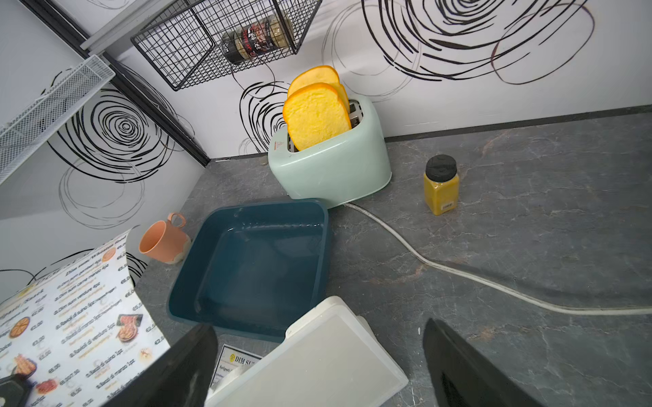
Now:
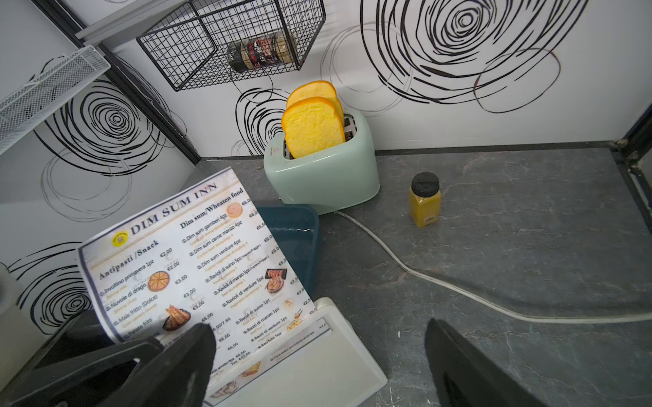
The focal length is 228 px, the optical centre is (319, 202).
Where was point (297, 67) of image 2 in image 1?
[294, 51]
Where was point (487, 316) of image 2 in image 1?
[518, 308]
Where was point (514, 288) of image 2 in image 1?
[548, 277]
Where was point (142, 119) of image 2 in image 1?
[150, 124]
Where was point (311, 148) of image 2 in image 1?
[316, 138]
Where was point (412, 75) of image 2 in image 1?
[420, 51]
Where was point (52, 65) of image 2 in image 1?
[60, 78]
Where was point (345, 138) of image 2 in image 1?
[351, 125]
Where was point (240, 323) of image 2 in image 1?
moved
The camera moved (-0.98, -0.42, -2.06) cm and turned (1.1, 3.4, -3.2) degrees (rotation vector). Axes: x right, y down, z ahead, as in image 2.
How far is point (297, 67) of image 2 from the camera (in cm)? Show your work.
Match in image 1: (294, 51)
Lens distortion: small, but non-square pixels can throw off triangulation
Depth ≈ 32.1 cm
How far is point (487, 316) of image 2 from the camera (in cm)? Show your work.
Match in image 1: (518, 308)
Lens distortion: small, but non-square pixels can throw off triangulation
Depth ≈ 34.5 cm
